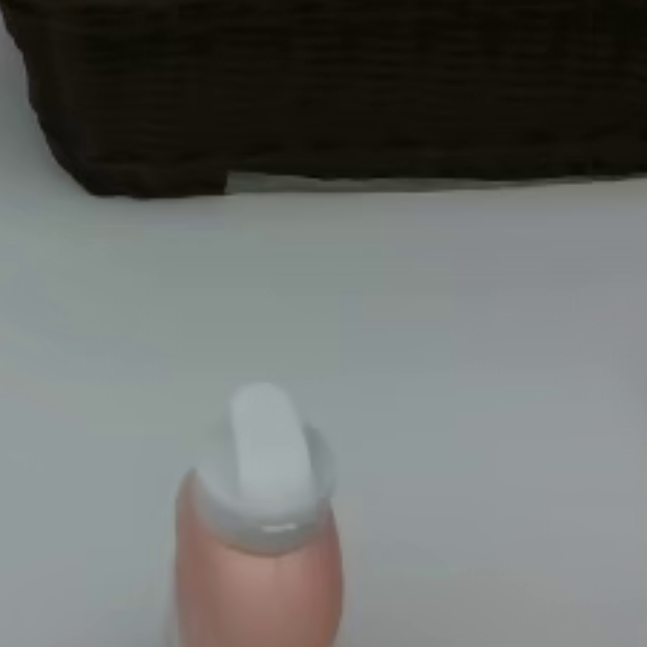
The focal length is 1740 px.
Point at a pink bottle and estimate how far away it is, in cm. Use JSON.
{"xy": [254, 616], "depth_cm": 34.0}
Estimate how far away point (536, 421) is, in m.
0.49
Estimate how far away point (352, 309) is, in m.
0.51
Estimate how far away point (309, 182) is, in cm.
54.4
